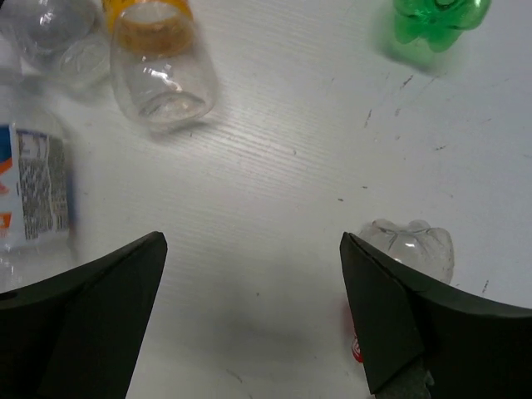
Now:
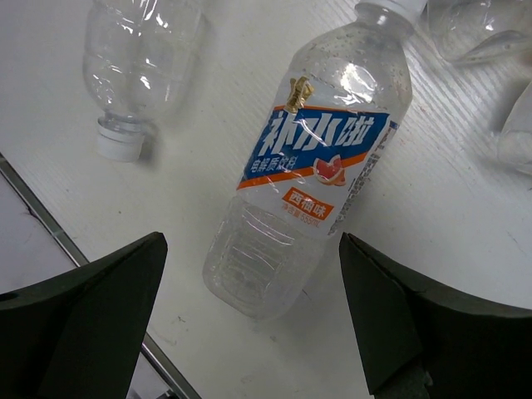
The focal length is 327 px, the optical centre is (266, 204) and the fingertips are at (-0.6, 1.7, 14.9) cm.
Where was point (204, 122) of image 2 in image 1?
out of view
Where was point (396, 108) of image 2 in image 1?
[17, 119]
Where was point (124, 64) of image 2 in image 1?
out of view
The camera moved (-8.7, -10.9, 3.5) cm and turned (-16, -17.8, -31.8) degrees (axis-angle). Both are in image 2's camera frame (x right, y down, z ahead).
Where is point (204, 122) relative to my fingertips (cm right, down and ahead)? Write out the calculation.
Same point in image 1: out of view, so can't triangulate
Depth ≈ 24.2 cm
Right of the camera = (x - centre x) × depth / focal length = (204 - 266) × 24.2 / 327 = -4.6 cm
Down from the camera = (y - centre y) × depth / focal length = (122 - 204) × 24.2 / 327 = -6.1 cm
Offset = (right, down, depth) - fingertips = (-4.6, -6.1, 24.2) - (-0.6, 1.7, 14.9) = (-4.0, -7.8, 9.3) cm
Between the fingers? no
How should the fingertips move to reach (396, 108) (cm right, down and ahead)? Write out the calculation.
Same point in image 1: (17, 119)
Lens distortion: small
Corrected for the turn = (17, 119) rotated by (16, 17.8, 31.8) degrees = (223, -63)
Parallax in x = 223 - 396 = -173 px
Pixels from centre = 223 - 266 = -43 px
Depth = (focal length × move right - pixels from centre × move ahead) / parallax = (327 × (-8.7) - (-43) × 3.5) / (-173) = (-2844.9 - (-150.5)) / (-173) = -2694.4 / (-173) = 15.6 cm
Right of the camera = (x - centre x) × depth / focal length = (396 - 266) × 15.6 / 327 = 6.2 cm
Down from the camera = (y - centre y) × depth / focal length = (108 - 204) × 15.6 / 327 = -4.6 cm
Offset = (right, down, depth) - fingertips = (6.2, -4.6, 15.6) - (-0.6, 1.7, 14.9) = (6.8, -6.3, 0.7) cm
Between the fingers? no
